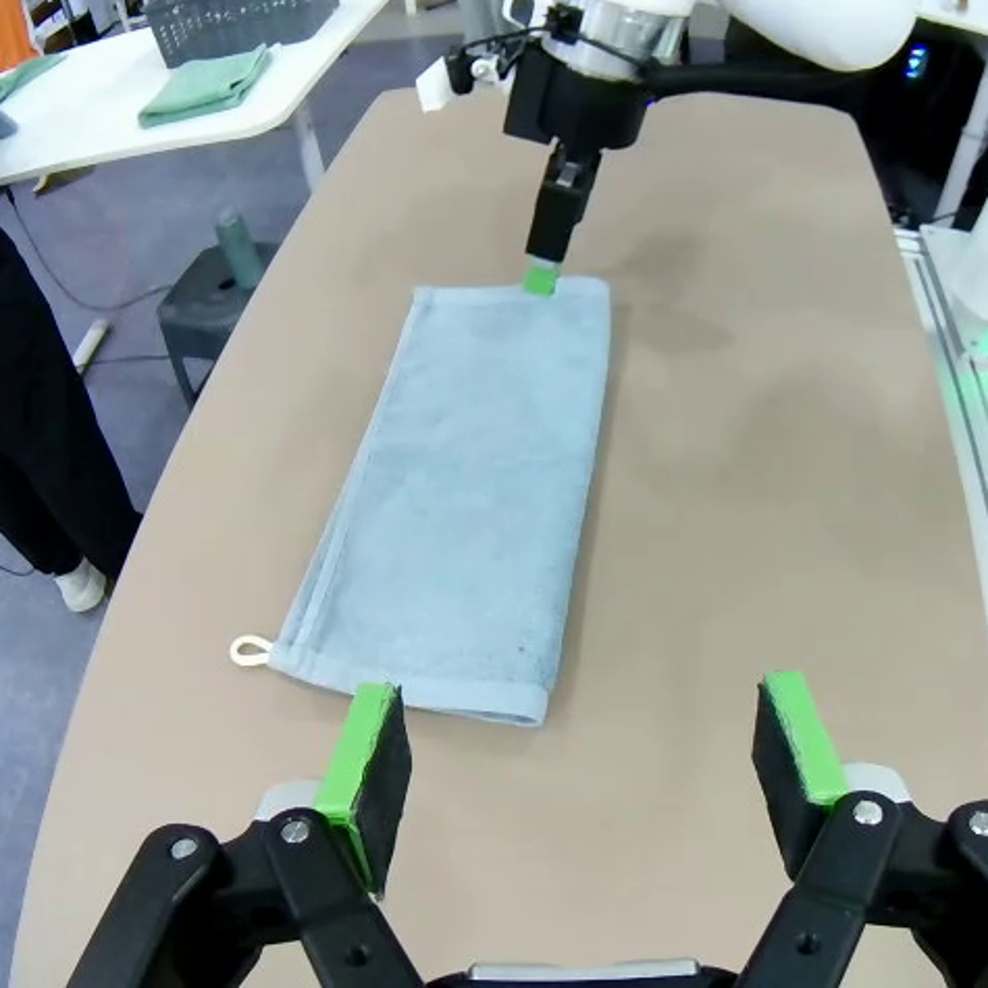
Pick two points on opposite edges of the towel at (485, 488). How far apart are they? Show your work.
Real size: about 16.7 cm
Opposite edges: (353, 463), (584, 508)
Size in pixels = sqrt((584 - 353)^2 + (508 - 463)^2) = 235 px
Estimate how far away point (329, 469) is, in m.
0.52
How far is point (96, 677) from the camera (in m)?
0.43
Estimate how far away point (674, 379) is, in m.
0.56
